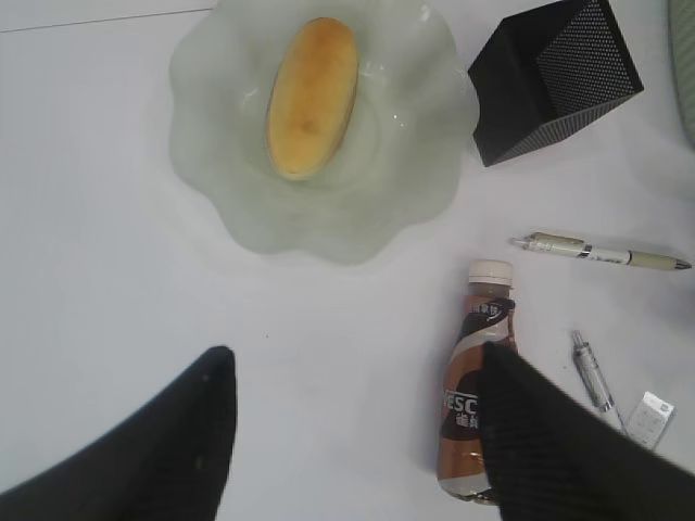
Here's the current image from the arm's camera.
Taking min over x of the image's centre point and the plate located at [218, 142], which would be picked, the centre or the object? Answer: The object
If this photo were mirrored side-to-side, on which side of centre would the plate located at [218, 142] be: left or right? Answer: Right
